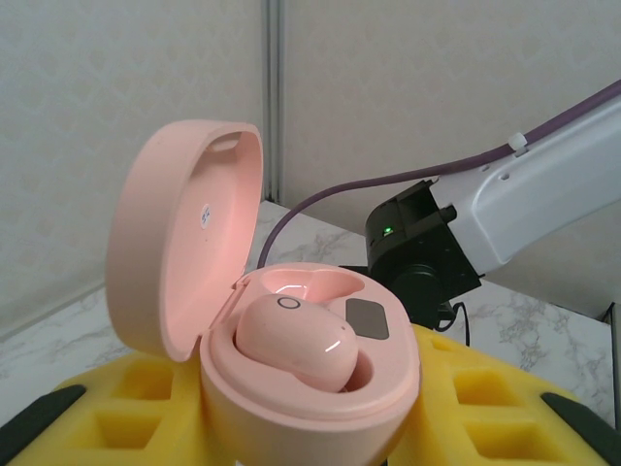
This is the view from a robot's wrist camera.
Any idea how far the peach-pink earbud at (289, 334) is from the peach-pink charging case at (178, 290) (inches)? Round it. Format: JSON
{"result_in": 1}
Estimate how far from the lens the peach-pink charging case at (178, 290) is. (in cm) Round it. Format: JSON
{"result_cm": 7}
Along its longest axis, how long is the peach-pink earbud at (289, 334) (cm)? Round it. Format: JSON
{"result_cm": 2}
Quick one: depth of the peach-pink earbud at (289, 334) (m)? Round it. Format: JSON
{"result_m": 0.06}
